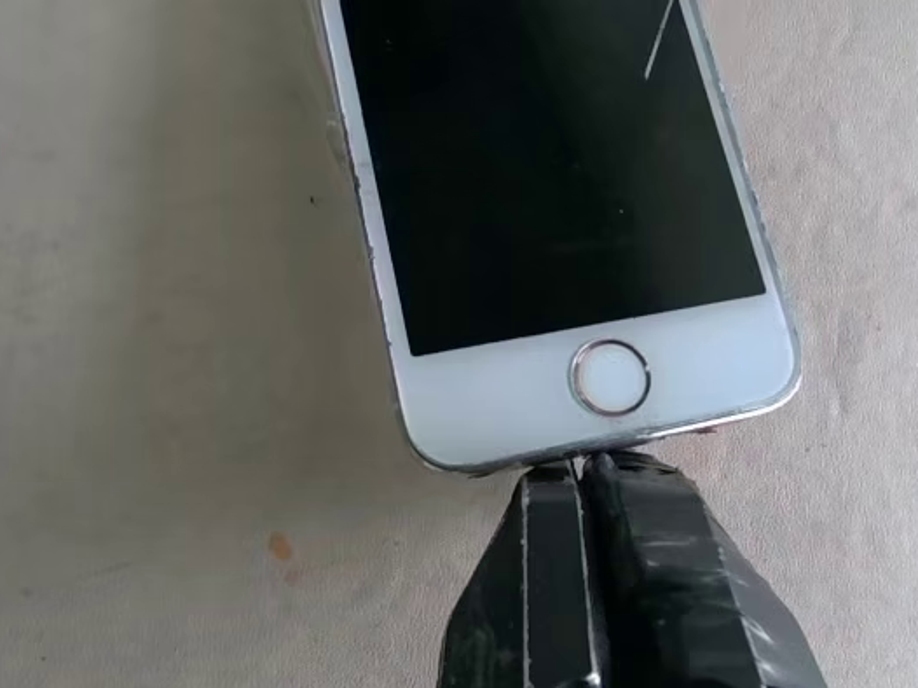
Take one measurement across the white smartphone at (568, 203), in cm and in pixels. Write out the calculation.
Physical size: about 5.7 cm
Opposite edges: (368, 244), (745, 168)
Apparent size = sqrt((745 - 368)^2 + (244 - 168)^2) = 385 px
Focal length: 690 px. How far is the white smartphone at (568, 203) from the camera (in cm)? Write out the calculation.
Depth = focal length * physical size / apparent size = 690 * 5.7 / 385 = 10.2 cm
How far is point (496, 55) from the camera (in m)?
0.098
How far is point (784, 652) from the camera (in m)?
0.060
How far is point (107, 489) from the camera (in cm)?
10.2
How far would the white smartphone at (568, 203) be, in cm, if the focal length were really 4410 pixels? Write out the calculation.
Depth = focal length * physical size / apparent size = 4410 * 5.7 / 385 = 65.3 cm
